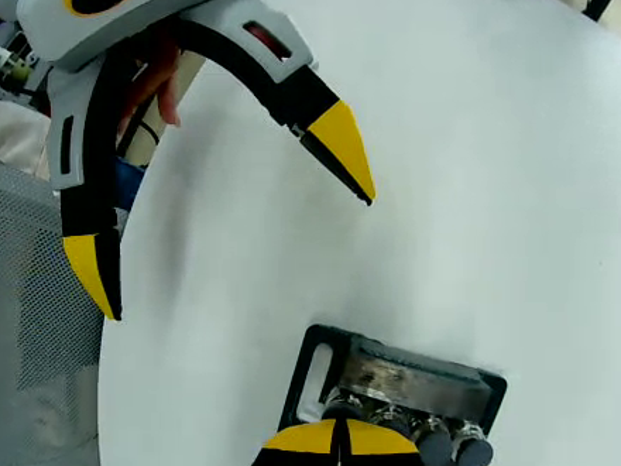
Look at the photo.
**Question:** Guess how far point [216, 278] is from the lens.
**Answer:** 0.203 meters

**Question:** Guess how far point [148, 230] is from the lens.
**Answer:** 0.225 meters

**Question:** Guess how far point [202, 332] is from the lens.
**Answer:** 0.196 meters

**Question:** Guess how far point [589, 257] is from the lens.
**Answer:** 0.155 meters

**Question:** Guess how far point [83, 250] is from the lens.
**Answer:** 0.113 meters

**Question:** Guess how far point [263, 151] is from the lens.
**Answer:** 0.219 meters

